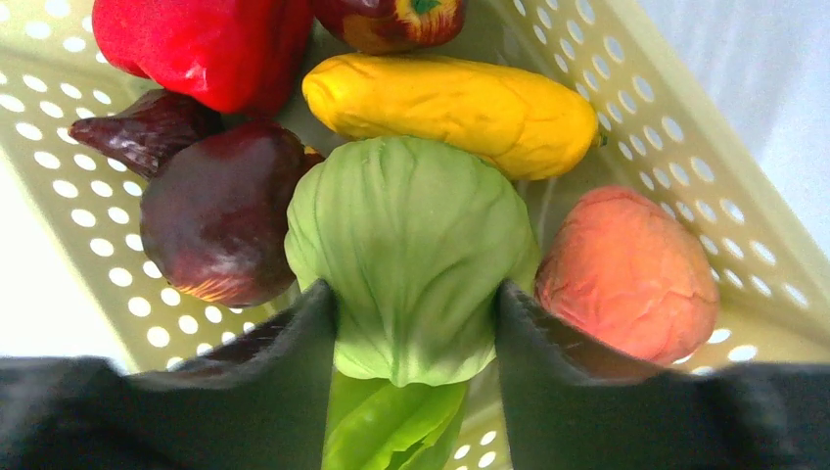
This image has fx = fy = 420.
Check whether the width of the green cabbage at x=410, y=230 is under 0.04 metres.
no
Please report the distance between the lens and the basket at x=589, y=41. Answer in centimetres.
The camera is 13.6 centimetres from the basket at x=589, y=41.
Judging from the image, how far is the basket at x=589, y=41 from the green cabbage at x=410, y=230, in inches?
Around 3.4 inches, point to point.
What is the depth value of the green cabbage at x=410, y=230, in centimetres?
The green cabbage at x=410, y=230 sits about 12.4 centimetres away.
